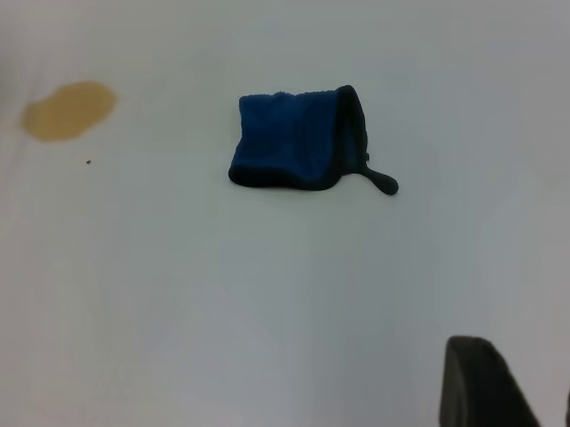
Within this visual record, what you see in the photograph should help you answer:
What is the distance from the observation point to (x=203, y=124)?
1.990 ft

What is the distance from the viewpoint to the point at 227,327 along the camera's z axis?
1.621ft

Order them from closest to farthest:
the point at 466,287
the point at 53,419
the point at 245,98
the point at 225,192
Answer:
the point at 53,419 < the point at 466,287 < the point at 225,192 < the point at 245,98

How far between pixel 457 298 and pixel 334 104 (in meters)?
0.210

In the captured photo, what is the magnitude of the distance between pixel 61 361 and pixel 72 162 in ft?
0.624

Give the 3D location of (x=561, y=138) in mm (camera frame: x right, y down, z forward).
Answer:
(254, -69, 589)

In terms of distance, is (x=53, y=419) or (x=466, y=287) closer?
(x=53, y=419)

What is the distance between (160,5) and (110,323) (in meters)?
0.373

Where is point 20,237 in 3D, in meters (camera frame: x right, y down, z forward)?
(-0.225, 0.020, 0.542)

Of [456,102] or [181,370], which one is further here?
[456,102]

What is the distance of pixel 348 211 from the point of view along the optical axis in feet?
1.806

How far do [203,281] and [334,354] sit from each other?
0.121 meters

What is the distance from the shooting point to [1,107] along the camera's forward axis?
621 millimetres

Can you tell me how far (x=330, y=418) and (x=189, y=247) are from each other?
0.591 ft

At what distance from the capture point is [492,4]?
27.17 inches

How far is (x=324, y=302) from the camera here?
1.654 ft

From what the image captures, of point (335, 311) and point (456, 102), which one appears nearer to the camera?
point (335, 311)

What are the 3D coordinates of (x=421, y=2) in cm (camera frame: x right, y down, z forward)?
(14.9, -23.1, 69.4)

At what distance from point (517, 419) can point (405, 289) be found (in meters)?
0.422

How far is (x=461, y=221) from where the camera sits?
0.543m

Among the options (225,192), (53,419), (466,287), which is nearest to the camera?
(53,419)

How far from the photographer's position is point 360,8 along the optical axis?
0.691m

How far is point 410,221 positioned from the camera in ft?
1.783
